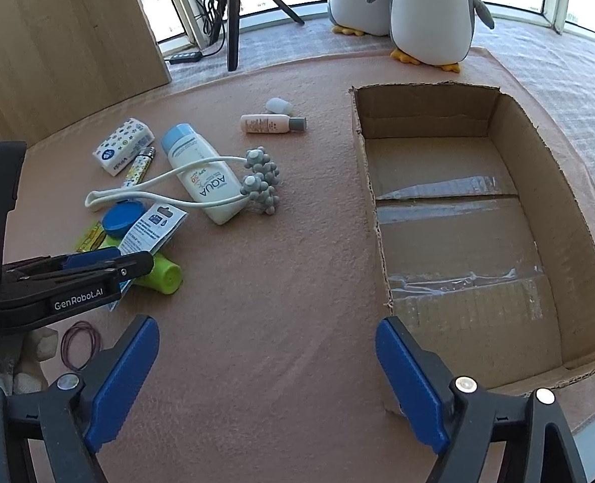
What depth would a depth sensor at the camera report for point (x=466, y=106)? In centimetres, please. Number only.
25.7
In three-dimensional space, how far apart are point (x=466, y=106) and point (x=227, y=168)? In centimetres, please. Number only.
25.0
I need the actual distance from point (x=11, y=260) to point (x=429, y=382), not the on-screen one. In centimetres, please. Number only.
50.4
